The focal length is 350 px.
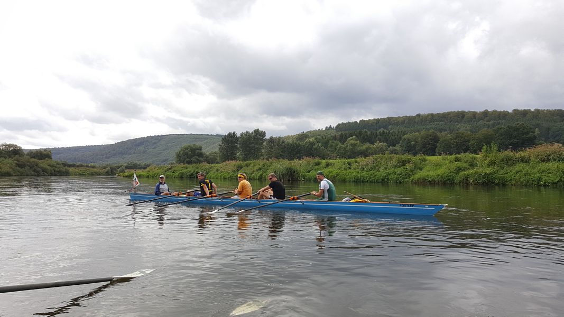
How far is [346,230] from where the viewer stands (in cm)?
1182

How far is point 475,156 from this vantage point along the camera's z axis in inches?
1420

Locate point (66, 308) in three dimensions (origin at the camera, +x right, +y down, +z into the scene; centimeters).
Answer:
(-345, 240, 567)

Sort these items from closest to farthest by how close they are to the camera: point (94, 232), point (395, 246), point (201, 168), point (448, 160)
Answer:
point (395, 246)
point (94, 232)
point (448, 160)
point (201, 168)

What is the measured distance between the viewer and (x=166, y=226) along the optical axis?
515 inches

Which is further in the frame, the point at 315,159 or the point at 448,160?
the point at 315,159

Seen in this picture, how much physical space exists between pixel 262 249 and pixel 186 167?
5984 centimetres

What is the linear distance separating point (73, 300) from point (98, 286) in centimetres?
64

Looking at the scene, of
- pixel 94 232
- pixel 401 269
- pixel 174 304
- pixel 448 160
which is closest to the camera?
pixel 174 304

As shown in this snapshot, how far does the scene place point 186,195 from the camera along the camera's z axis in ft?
69.7

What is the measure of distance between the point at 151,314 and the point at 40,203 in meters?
19.4

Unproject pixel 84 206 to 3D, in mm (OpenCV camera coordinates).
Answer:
(-10771, 2635, 19266)

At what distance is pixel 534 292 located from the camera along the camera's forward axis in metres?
6.18

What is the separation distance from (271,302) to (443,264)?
4.26 meters

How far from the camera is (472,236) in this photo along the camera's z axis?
10.6m

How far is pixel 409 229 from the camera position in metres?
12.0

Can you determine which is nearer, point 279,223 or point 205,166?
point 279,223

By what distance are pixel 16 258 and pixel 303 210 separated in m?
10.8

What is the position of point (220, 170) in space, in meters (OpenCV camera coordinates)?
(-10.02, 2.01, 57.31)

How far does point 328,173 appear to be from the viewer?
4288cm

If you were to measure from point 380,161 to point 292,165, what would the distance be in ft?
35.2

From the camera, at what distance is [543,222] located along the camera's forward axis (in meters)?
12.8

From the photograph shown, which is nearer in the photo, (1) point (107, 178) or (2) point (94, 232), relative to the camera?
(2) point (94, 232)
